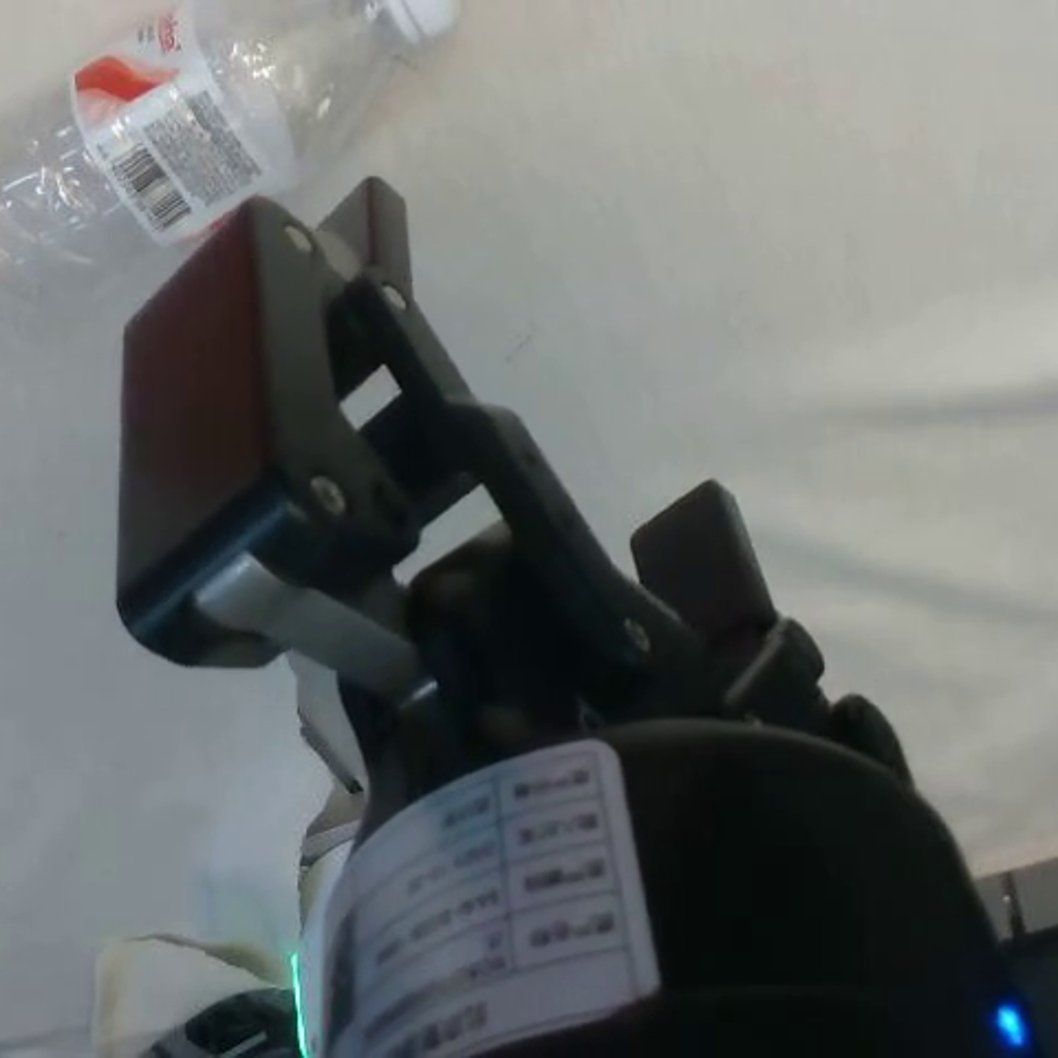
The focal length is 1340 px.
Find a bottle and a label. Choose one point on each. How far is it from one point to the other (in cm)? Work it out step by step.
Bottle: pixel (214, 109), depth: about 42.2 cm
Label: pixel (155, 120), depth: about 42.5 cm
Difference in the image plane: about 1.9 cm
Depth difference = 42.5 - 42.2 = 0.3 cm
Total distance = sqrt(difference in the image plane^2 + depth difference^2) = sqrt(1.9^2 + 0.3^2) = 1.9 cm
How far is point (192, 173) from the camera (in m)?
0.435
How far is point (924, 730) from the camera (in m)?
0.737
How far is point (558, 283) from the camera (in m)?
0.539
